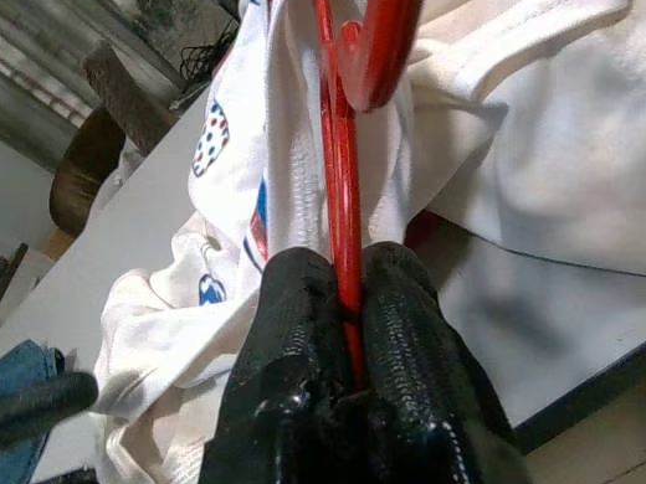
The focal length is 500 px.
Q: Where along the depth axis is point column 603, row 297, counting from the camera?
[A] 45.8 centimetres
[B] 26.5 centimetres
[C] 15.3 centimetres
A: [C]
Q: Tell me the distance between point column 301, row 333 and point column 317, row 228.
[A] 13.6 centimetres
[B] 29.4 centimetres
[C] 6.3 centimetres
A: [C]
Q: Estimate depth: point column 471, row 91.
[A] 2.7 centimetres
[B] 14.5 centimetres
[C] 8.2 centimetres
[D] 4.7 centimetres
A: [B]
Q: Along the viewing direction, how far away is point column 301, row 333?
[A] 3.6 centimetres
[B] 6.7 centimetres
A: [B]
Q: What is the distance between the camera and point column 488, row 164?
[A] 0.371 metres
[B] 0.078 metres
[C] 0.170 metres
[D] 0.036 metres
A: [C]
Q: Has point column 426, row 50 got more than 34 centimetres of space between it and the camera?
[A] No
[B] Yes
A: [A]
